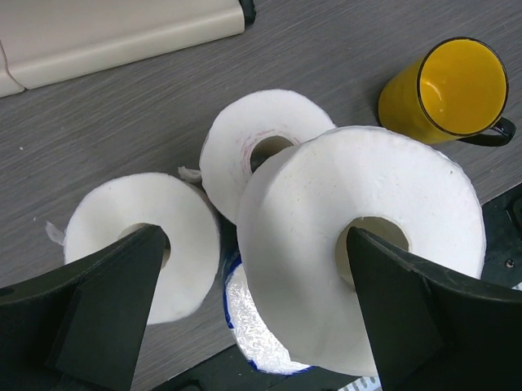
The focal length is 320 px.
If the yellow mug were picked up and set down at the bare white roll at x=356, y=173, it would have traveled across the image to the left.
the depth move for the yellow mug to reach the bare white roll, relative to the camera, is closer
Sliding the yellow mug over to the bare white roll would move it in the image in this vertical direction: down.
